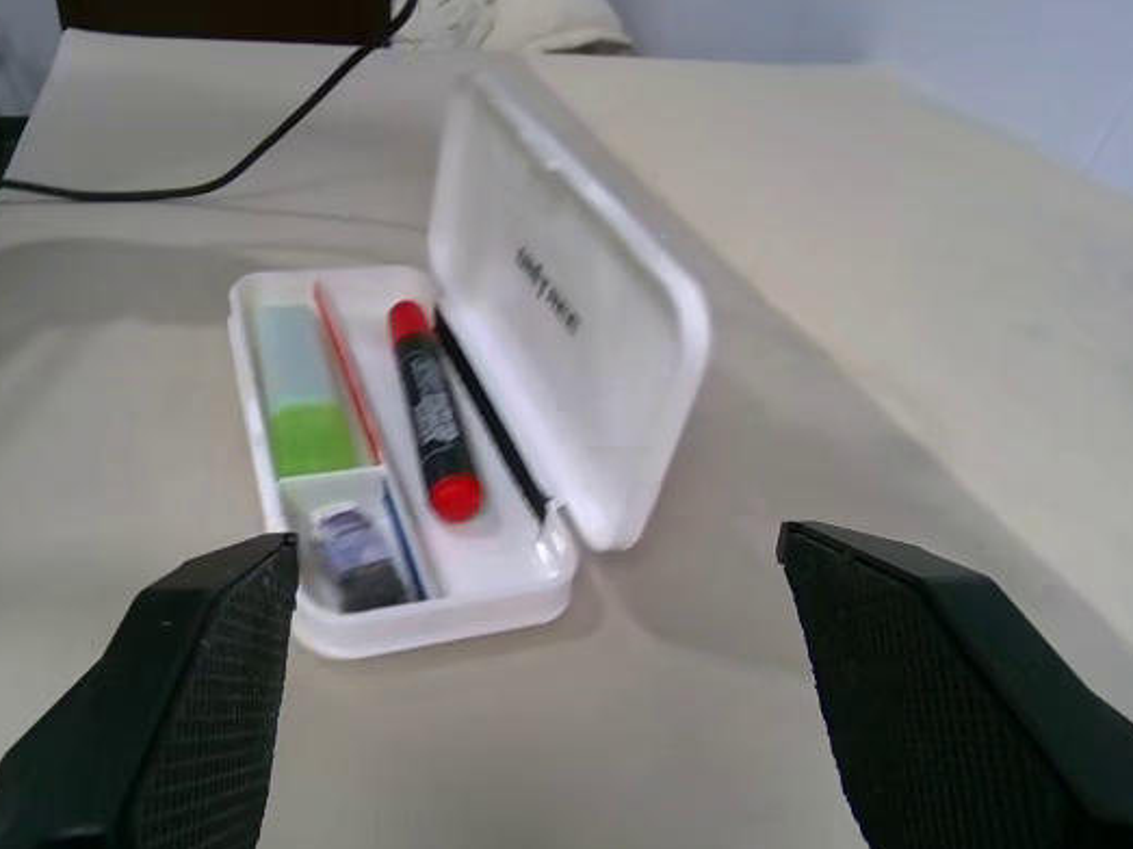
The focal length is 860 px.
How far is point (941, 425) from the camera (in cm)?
36.3
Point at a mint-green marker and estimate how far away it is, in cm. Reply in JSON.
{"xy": [306, 421], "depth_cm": 28.6}
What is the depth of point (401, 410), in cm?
32.4
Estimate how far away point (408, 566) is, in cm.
26.0
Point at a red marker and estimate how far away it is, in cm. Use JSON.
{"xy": [447, 460], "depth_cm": 27.7}
